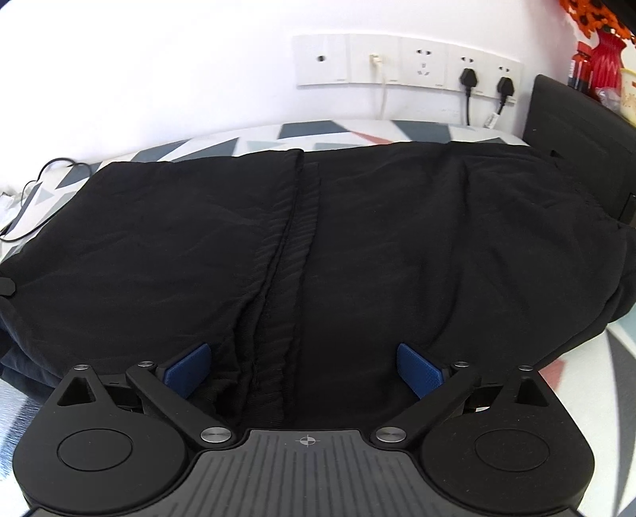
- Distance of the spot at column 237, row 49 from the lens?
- Depth: 35.8cm.
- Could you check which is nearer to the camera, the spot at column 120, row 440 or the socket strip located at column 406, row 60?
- The spot at column 120, row 440, it seems.
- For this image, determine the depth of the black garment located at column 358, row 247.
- Roughly 20.1cm from the viewpoint.
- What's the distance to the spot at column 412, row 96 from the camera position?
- 41.0cm, roughly.
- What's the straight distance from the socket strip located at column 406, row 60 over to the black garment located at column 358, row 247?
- It comes to 38.4cm.
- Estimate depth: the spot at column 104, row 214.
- Estimated at 24.6cm.
